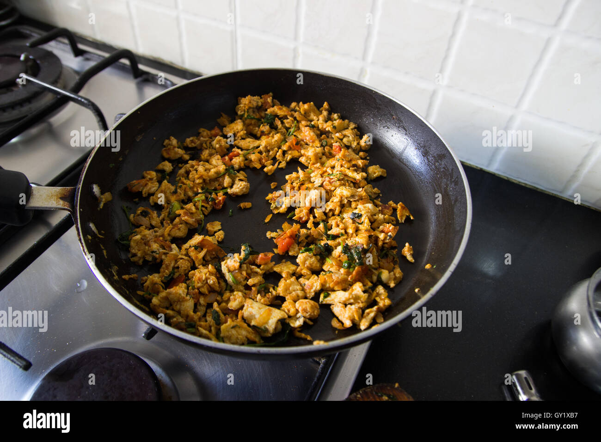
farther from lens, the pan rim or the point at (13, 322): the point at (13, 322)
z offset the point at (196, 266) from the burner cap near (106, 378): 8.6 centimetres
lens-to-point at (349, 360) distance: 38.6 centimetres
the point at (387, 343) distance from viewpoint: 41.1 centimetres
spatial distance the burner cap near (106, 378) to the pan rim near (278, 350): 12.3 centimetres
